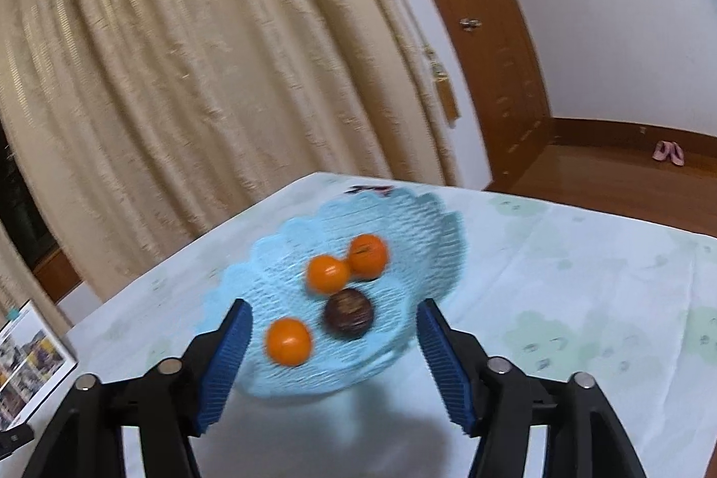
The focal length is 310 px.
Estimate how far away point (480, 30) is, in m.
1.257
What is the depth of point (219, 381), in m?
0.079
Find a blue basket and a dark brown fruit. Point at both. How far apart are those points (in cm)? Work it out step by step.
Blue basket: pixel (423, 235), depth ≈ 24.7 cm
Dark brown fruit: pixel (347, 310), depth ≈ 21.5 cm
Gap across the image ≈ 8.2 cm
Depth gap = 24.7 - 21.5 = 3.2 cm
Straight-line distance = √(gap across the image² + depth gap²) = √(8.2² + 3.2²) = 8.8 cm
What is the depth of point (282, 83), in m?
0.760
